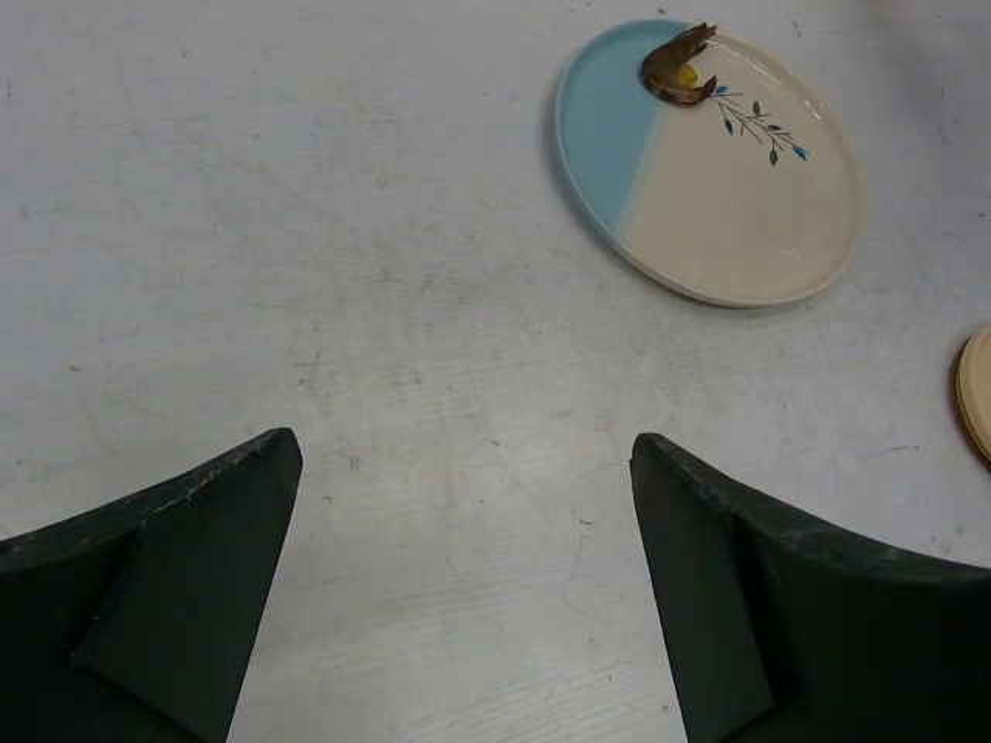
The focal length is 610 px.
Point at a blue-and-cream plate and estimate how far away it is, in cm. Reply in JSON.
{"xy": [731, 197], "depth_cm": 36.7}
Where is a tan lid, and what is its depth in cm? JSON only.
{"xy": [976, 359], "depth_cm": 36.3}
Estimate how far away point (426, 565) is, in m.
0.266
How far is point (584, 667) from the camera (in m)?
0.267
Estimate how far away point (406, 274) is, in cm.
31.0
